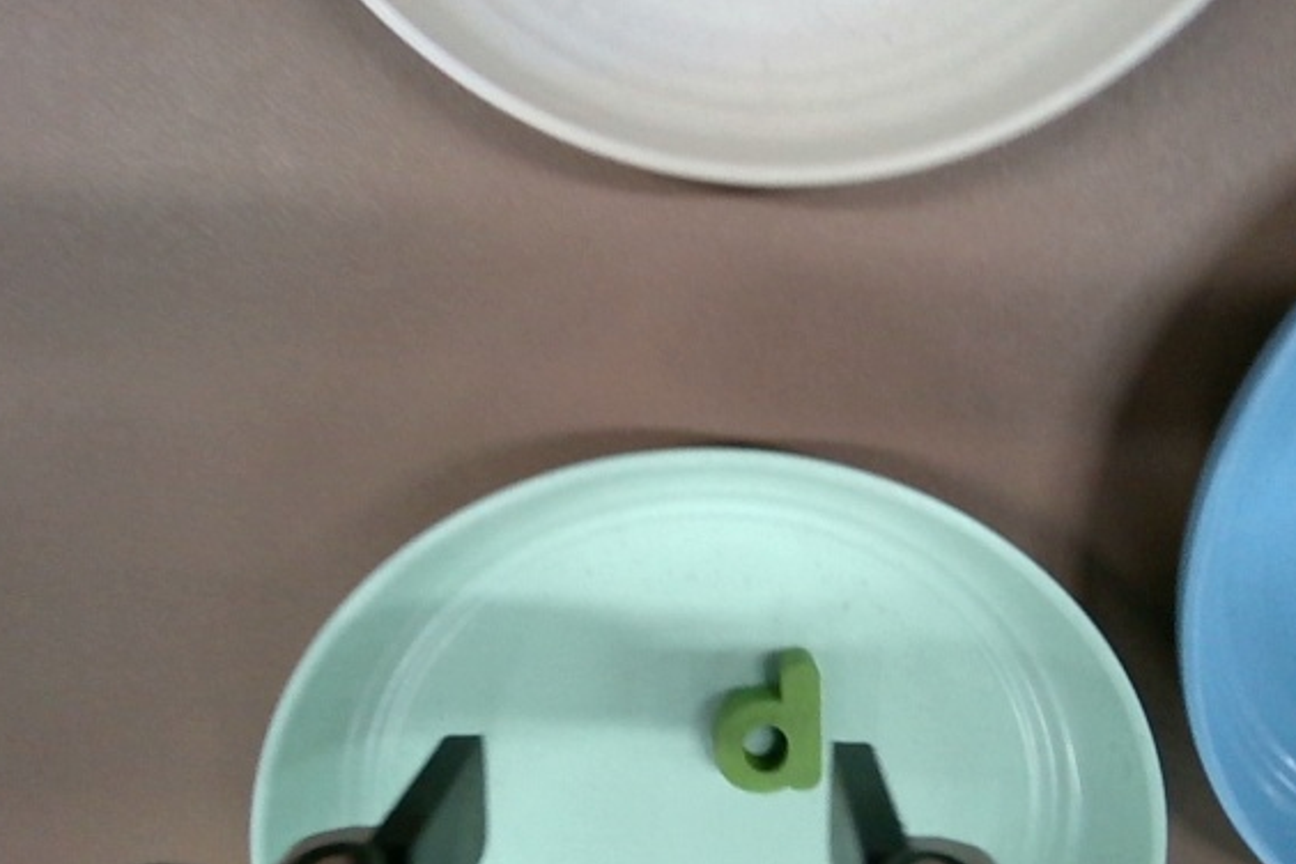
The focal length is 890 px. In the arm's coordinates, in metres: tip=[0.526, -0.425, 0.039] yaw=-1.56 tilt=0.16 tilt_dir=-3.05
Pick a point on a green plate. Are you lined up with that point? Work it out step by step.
Green plate: pixel (575, 621)
Where the gripper would land: (664, 701)
Error right in the picture ≈ -0.019 m
Error up in the picture ≈ 0.021 m
Picture right, in the arm's axes = (cos(yaw), sin(yaw)) = (cos(-1.56), sin(-1.56)) = (0.011, -1.000)
Picture up, in the arm's axes = (-sin(yaw), cos(yaw)) = (1.000, 0.011)
Move = error right × picture right + error up × picture up = -0.019 × (0.011, -1.000) + 0.021 × (1.000, 0.011) = (0.021, 0.019) m
New position = tip + move = (0.526, -0.425) + (0.021, 0.019) = (0.547, -0.406) m
Distance to move = √(0.021² + 0.019²) = 0.028 m
Lined up (within 0.02 m)? 0.028 ≥ 0.02, so no
